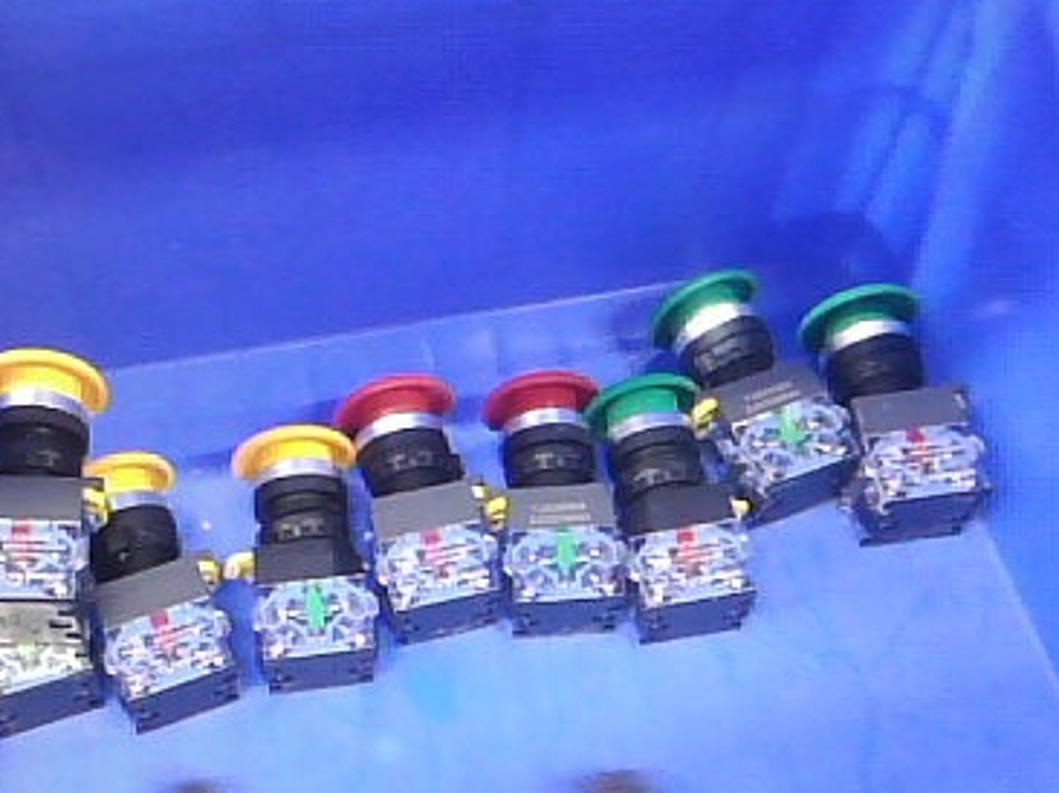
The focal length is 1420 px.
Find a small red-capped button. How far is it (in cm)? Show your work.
Pixel: (412, 392)
Opposite edges: (337, 413), (450, 388)
Apparent size = sqrt((450 - 337)^2 + (413 - 388)^2) = 116 px
Actual size: about 3.6 cm
Depth = focal length * actual size / apparent size = 1420 * 3.6 / 116 = 44.1 cm
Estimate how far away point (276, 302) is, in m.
0.463
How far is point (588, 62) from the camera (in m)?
0.403
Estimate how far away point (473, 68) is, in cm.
39.5
